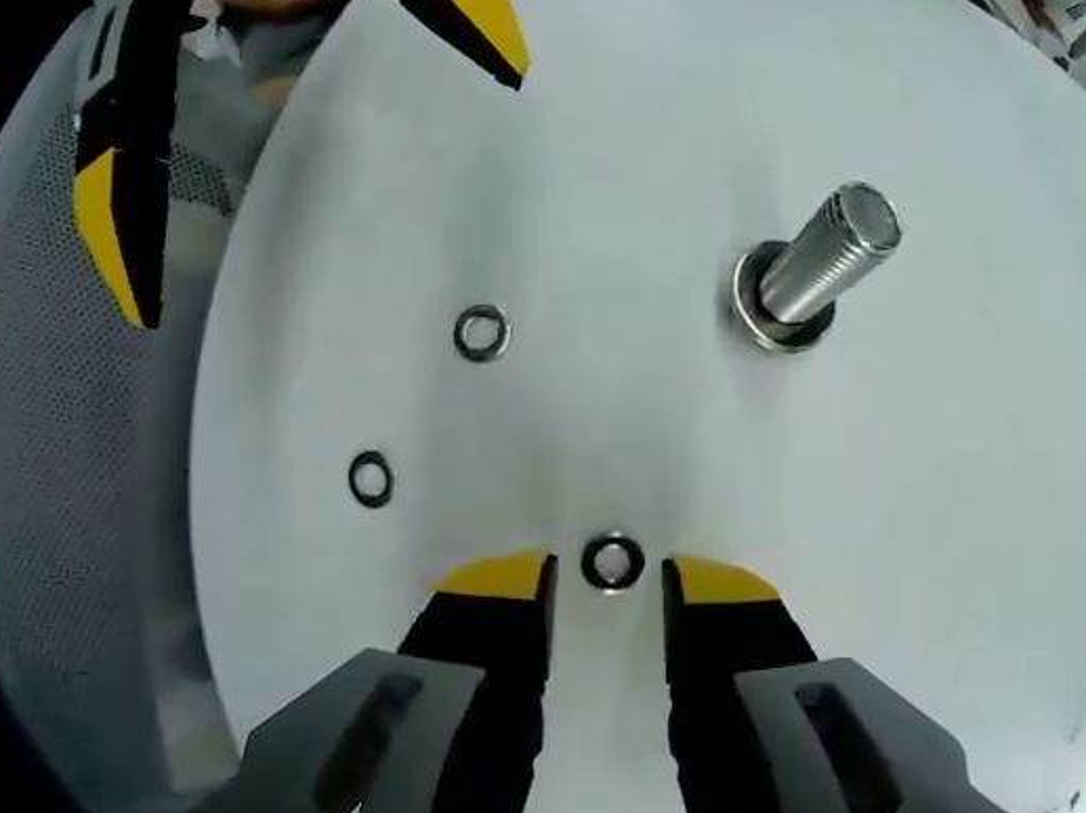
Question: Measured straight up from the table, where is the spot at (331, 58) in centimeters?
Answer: It's 0.0cm up.

